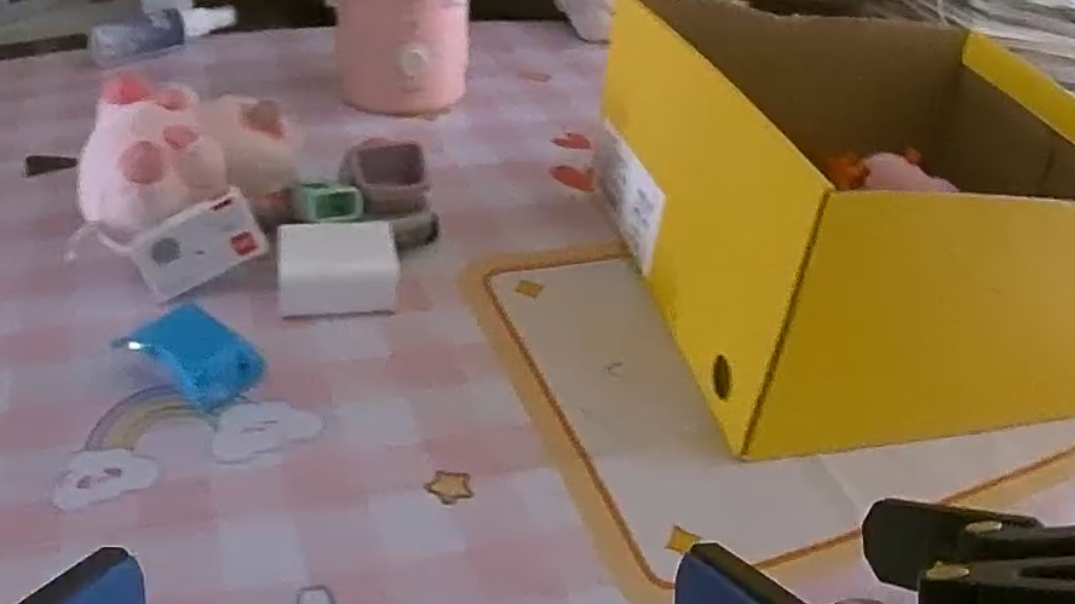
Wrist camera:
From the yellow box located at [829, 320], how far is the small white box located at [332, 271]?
20.5 cm
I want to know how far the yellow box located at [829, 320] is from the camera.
29.2 cm
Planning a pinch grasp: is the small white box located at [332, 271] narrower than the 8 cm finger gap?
Yes
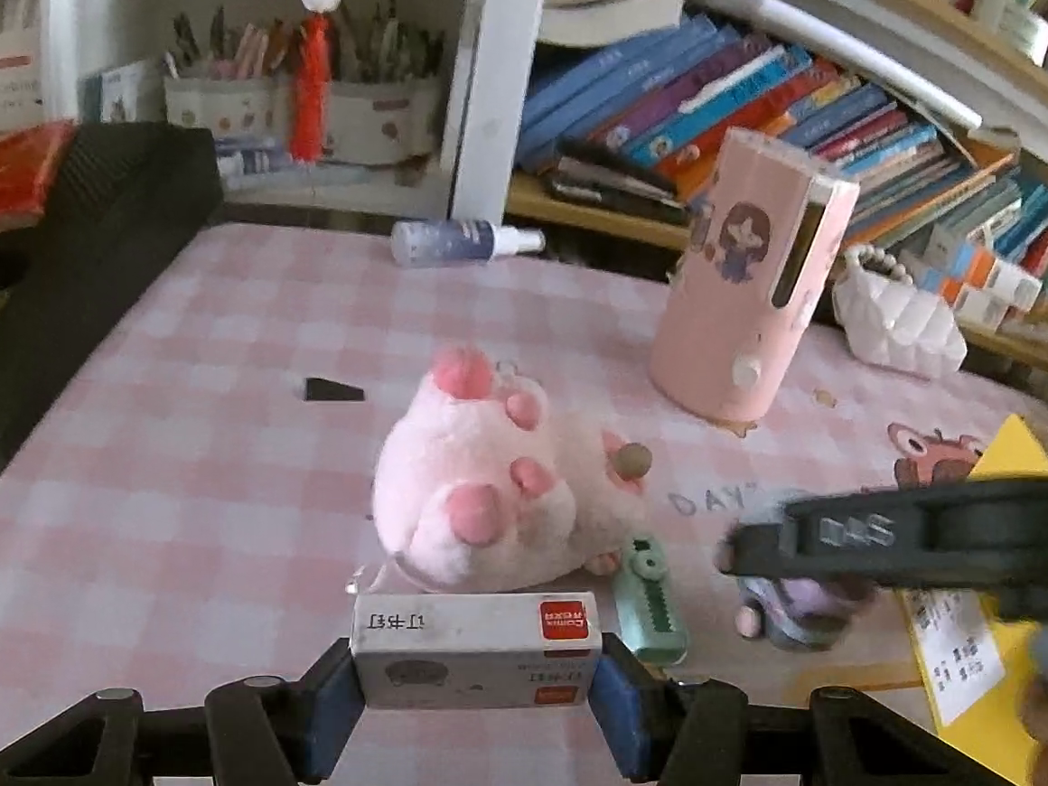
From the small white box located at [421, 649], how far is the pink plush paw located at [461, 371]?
14.4 cm
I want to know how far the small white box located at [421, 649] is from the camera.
12.3 cm
